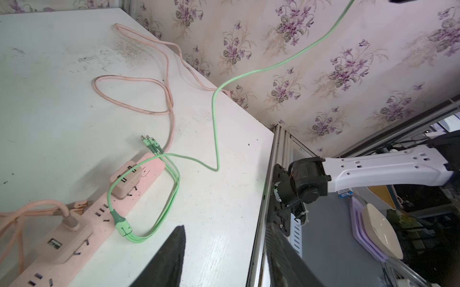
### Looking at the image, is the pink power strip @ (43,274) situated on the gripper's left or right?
Left.

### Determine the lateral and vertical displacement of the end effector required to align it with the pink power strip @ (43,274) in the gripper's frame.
Left by 8.1 in, down by 4.7 in.

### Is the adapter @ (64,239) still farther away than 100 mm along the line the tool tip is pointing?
No.

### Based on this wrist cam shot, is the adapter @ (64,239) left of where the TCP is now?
Yes.

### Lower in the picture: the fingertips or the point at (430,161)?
The fingertips.

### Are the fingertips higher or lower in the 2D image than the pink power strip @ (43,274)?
Higher.

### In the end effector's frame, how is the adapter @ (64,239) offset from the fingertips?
Left by 6.9 in, down by 3.1 in, forward by 1.9 in.

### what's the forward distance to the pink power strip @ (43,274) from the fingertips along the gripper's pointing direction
1.4 in.

